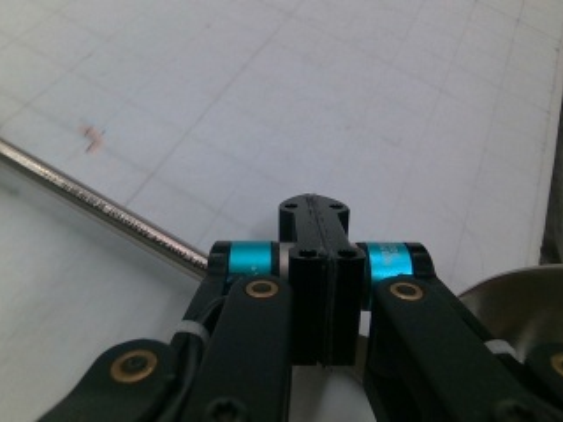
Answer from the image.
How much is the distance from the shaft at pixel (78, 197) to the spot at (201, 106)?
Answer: ~5.2 centimeters
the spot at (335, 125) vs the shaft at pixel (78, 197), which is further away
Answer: The spot at (335, 125) is farther.
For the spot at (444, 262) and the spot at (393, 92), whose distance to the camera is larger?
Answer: That would be the spot at (393, 92).
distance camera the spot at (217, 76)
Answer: The depth is 14.0 centimeters.
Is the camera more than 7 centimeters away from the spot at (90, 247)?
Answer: Yes
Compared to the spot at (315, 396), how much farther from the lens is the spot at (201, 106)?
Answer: Looks like 3.8 centimeters.
